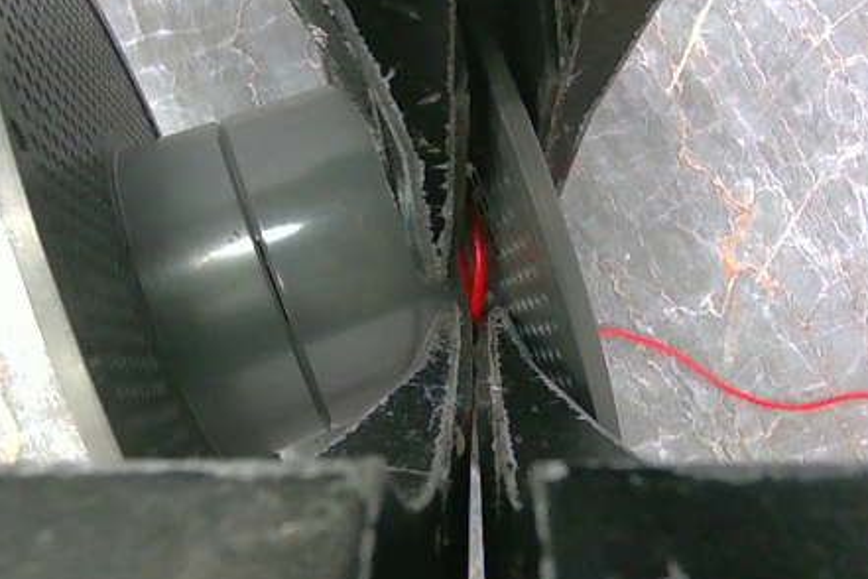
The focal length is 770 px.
- Q: how far are the fingertips from the spool hub at (243, 278) (centimeters)? Number only.
= 4.6
